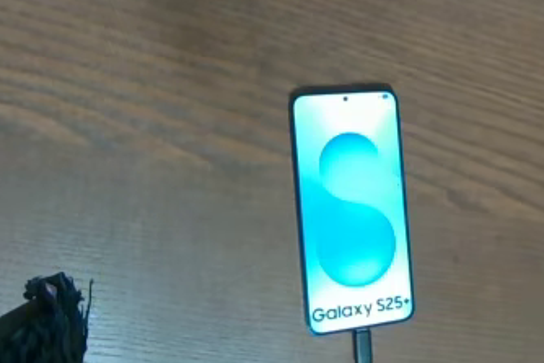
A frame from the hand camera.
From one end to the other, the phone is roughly 15.9 cm.
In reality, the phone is 7.3 cm wide.
